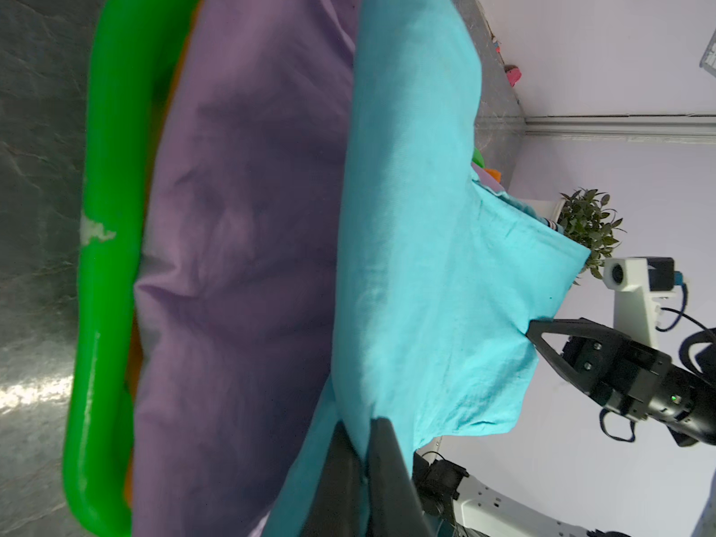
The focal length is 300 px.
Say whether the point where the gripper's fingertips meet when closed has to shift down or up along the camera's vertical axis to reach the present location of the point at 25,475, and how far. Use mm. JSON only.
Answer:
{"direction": "down", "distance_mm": 68}

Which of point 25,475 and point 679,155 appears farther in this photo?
point 679,155

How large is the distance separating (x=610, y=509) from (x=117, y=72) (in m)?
1.003

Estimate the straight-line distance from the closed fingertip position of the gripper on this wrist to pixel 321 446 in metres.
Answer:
0.021

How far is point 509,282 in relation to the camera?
27.8cm

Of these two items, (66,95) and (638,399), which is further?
(638,399)

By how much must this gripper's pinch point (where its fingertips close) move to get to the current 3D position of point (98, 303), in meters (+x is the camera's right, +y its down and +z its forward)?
(-0.087, -0.038, 0.005)

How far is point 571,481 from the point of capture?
2.320 feet

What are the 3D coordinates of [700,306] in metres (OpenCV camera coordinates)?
(0.674, 0.071, 0.603)

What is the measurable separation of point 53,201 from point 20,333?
0.071 m

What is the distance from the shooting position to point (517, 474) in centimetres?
77.2

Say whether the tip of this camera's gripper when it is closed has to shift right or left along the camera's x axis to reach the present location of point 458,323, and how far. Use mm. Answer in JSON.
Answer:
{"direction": "right", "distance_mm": 86}

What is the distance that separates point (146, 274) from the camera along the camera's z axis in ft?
0.353

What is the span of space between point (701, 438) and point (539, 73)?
0.590 m

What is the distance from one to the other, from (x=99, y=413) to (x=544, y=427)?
0.894 metres

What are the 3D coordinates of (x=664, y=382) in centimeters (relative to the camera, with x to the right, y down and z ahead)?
(27.5, 9.6, 27.5)

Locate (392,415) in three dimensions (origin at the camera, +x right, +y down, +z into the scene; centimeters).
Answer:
(1.0, 3.9, 8.6)

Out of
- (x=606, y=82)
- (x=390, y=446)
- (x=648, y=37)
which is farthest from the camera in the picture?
(x=606, y=82)

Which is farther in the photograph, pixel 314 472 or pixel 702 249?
pixel 702 249

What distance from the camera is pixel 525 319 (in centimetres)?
30.7

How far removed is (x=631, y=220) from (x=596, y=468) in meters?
0.519

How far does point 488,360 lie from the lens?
0.963 ft

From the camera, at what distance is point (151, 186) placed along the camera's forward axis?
100mm

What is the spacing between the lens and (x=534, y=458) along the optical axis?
753mm

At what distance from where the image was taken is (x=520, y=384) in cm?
32.0

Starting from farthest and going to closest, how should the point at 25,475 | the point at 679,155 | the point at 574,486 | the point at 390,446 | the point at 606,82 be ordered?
1. the point at 574,486
2. the point at 679,155
3. the point at 606,82
4. the point at 25,475
5. the point at 390,446

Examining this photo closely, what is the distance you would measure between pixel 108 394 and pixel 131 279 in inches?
1.69
